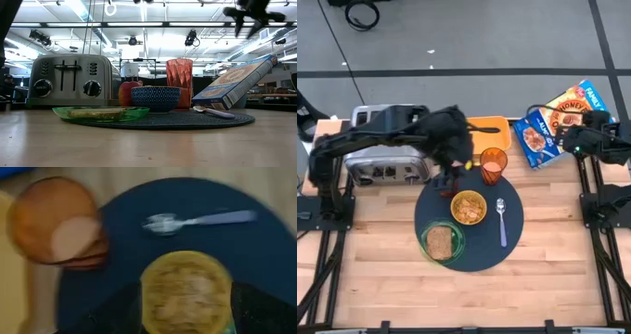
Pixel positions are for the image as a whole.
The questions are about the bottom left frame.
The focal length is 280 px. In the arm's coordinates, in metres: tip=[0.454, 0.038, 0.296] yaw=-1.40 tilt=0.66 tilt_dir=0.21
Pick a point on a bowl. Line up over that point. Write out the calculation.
Bowl: pixel (184, 298)
Spot straight below the gripper: (182, 323)
Error right in the picture ≈ 0.003 m
Error up in the picture ≈ 0.030 m
Picture right, in the arm's axes = (cos(yaw), sin(yaw)) = (cos(-1.40), sin(-1.40)) = (0.170, -0.985)
Picture up, in the arm's axes = (-sin(yaw), cos(yaw)) = (0.985, 0.170)
Move = error right · picture right + error up · picture up = 0.003 · (0.170, -0.985) + 0.030 · (0.985, 0.170) = (0.030, 0.002) m
Goal = tip + move = (0.454, 0.038) + (0.030, 0.002) = (0.484, 0.040) m
Length of the move = √(0.030² + 0.002²) = 0.030 m
Already lined up (within 0.02 m)? 0.030 ≥ 0.02, so no
